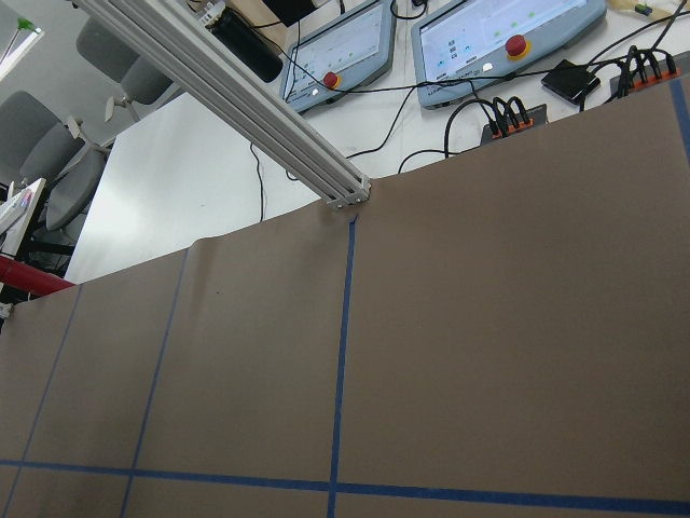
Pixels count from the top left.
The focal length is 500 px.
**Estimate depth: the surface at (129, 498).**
0.757m

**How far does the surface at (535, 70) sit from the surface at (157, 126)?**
1.207m

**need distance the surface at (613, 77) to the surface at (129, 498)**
0.917m

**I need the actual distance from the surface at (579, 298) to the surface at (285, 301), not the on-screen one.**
0.400m

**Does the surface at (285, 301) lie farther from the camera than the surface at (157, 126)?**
no

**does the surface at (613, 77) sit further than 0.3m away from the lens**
yes

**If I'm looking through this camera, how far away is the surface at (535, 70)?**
0.745m

